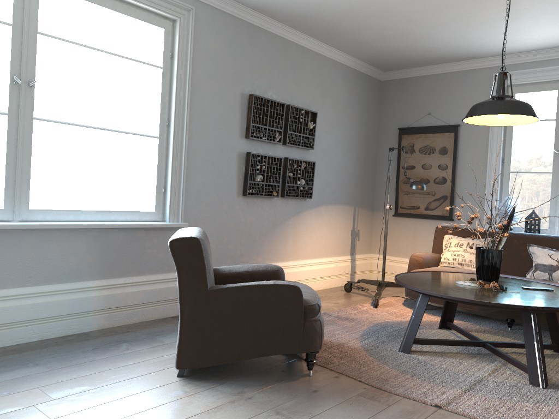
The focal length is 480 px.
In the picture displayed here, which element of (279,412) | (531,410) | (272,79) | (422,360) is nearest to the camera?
(279,412)

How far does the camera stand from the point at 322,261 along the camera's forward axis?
559 centimetres

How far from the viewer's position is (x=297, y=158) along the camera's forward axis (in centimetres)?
517

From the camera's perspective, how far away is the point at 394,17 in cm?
442

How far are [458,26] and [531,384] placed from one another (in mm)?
3242

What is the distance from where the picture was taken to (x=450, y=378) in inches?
114

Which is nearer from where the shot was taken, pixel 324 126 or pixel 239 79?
pixel 239 79

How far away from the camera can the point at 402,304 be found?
15.8 ft

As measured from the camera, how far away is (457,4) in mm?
4058

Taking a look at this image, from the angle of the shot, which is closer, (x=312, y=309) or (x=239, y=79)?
(x=312, y=309)

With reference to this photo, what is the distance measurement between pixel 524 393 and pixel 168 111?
3189 millimetres

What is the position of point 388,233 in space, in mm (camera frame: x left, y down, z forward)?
(-1414, 356, 6286)

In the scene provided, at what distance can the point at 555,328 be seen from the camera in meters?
3.53

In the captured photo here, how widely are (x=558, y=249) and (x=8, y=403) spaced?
4445 millimetres

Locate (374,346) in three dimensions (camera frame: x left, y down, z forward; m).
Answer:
(-0.68, 1.00, 3.44)

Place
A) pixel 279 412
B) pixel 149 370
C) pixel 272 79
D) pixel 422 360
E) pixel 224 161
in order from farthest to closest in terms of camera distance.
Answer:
pixel 272 79, pixel 224 161, pixel 422 360, pixel 149 370, pixel 279 412

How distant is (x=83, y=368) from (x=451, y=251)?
3.59 meters

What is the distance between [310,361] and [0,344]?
6.33 ft

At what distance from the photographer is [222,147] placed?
4364 millimetres

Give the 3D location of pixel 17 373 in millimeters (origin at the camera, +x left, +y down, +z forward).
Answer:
(1412, 905, 2612)

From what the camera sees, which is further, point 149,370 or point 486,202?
point 486,202

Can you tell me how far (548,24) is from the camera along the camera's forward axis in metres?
4.39

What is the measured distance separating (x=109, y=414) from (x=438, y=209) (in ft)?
15.0
